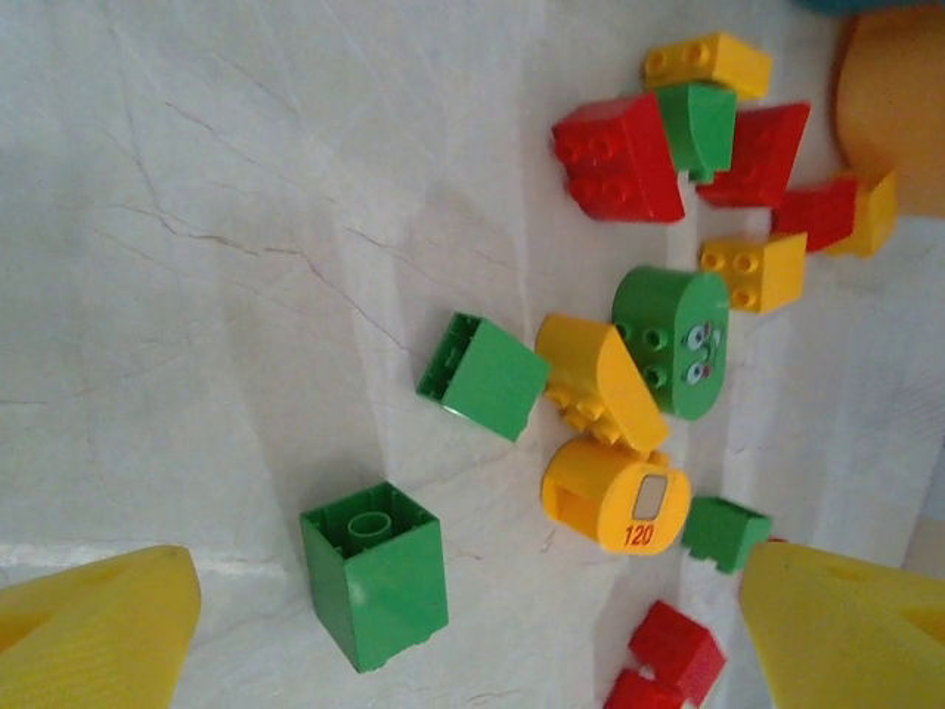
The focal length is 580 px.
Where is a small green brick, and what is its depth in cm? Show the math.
Position in the image: (697, 111)
Endpoints: (696, 83), (696, 182)
Apparent size = 182 − 83 = 99 px
Physical size ≈ 3.7 cm
Depth = focal length × physical size / apparent size = 580 × 3.7 / 99 = 21.7 cm
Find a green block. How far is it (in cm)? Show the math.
Position in the image: (372, 542)
Endpoints: (364, 490), (391, 657)
Apparent size = √((391 − 364)² + (657 − 490)²) = 169 px
Physical size ≈ 5.0 cm
Depth = focal length × physical size / apparent size = 580 × 5.0 / 169 = 17.2 cm
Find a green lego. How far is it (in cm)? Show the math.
Position in the image: (671, 313)
Endpoints: (663, 411), (673, 271)
Apparent size = √((673 − 663)² + (411 − 271)²) = 140 px
Physical size ≈ 5.7 cm
Depth = focal length × physical size / apparent size = 580 × 5.7 / 140 = 23.6 cm
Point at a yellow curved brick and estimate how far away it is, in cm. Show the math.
Position in the image: (598, 390)
Endpoints: (555, 315), (626, 446)
Apparent size = √((626 − 555)² + (446 − 315)²) = 149 px
Physical size ≈ 5.7 cm
Depth = focal length × physical size / apparent size = 580 × 5.7 / 149 = 22.2 cm
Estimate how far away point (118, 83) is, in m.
0.13
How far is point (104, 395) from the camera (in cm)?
14.0
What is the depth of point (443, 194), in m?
0.19
